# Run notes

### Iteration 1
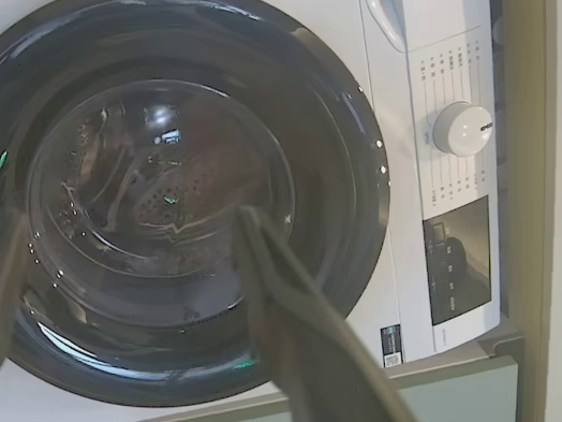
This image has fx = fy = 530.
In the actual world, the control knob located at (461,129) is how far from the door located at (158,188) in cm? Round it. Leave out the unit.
31
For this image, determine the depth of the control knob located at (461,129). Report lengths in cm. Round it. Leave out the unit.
58
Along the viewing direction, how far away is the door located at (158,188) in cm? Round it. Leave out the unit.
57

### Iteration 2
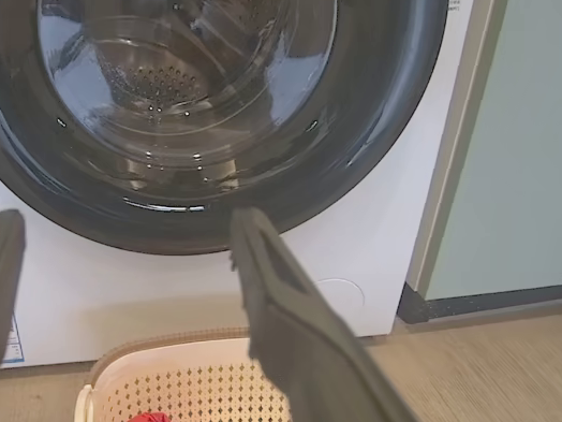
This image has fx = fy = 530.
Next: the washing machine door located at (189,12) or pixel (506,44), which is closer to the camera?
washing machine door located at (189,12)
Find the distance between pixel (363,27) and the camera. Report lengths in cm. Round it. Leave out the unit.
53
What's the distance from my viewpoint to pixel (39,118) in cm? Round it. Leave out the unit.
50
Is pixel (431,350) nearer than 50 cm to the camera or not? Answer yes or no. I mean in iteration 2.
no
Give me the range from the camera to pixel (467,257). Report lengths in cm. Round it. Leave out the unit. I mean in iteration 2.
79
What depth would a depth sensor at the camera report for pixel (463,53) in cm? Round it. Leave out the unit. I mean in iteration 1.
56
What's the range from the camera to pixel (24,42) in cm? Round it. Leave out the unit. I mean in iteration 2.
46
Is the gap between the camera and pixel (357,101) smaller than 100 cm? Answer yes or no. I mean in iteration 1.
yes
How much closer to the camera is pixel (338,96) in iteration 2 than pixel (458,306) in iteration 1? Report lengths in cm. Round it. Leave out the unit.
14
